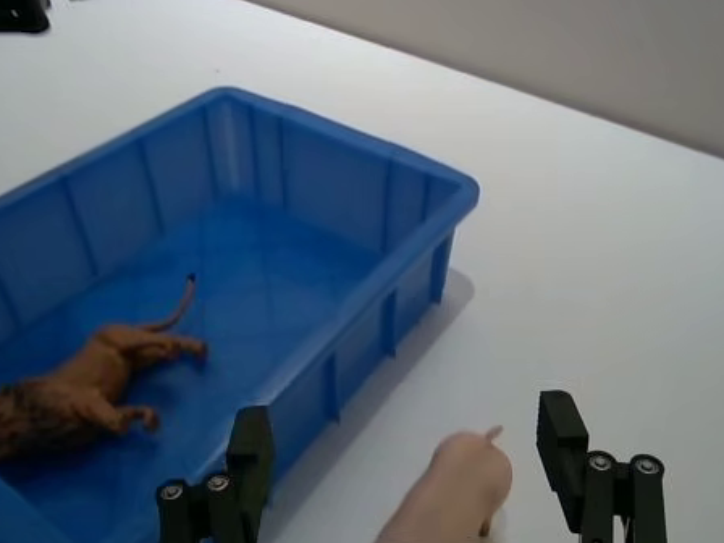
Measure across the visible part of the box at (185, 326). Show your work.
Physical size ~ 18.0 cm
Edges: (26, 186), (313, 440)
Size in pixels = sqrt((313 - 26)**2 + (440 - 186)**2) = 383 px
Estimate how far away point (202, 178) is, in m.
0.394
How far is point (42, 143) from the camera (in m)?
0.467
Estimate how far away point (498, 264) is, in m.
0.387
